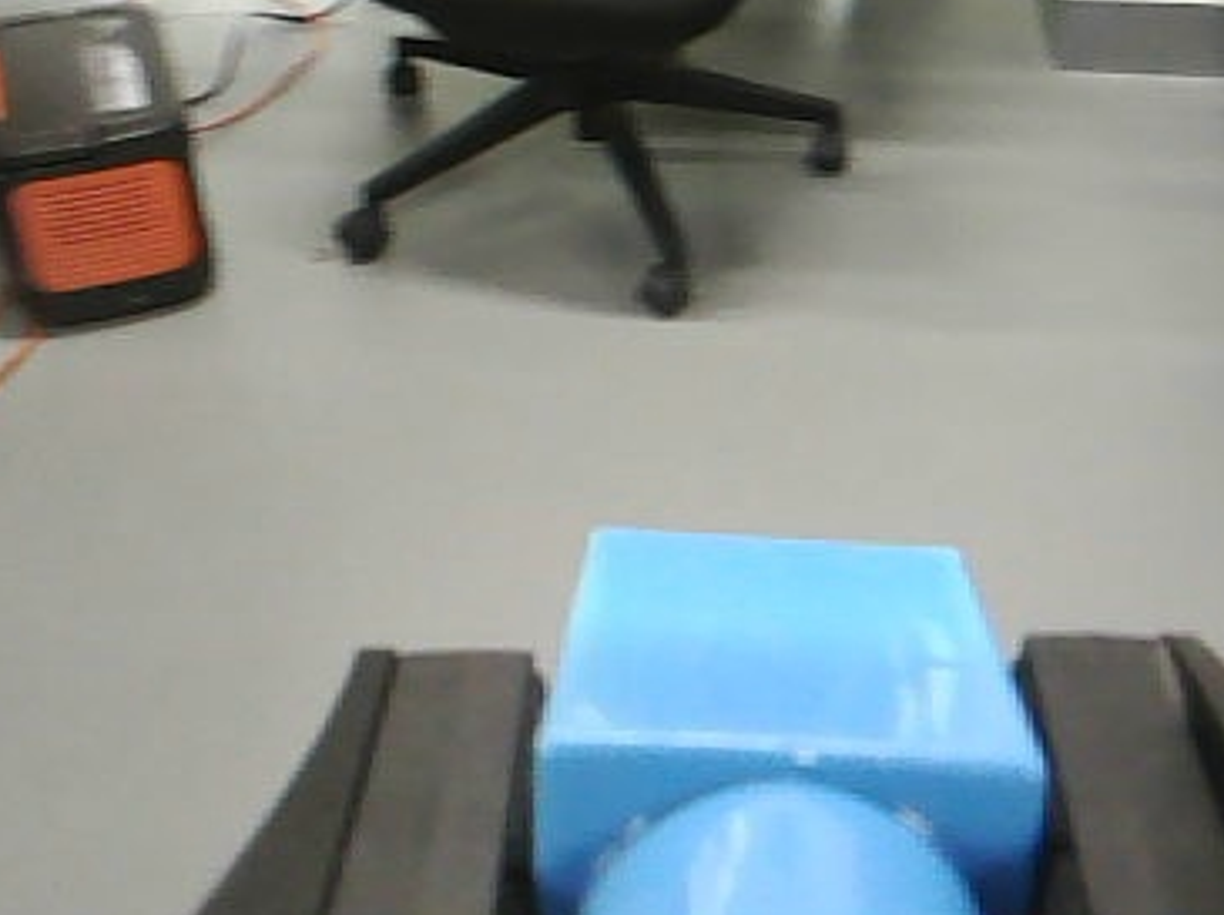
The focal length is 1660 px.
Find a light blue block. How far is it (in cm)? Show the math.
Position in the image: (729, 658)
Edges: (542, 729), (1041, 755)
Span in the image = √((1041 - 542)² + (755 - 729)²) = 500 px
Physical span ≈ 3.0 cm
Distance from the camera = focal length · physical span / span in the image = 1660 · 3.0 / 500 = 10.0 cm
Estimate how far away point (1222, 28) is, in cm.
233.0
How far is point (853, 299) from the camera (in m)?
1.94
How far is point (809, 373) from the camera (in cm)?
182.2
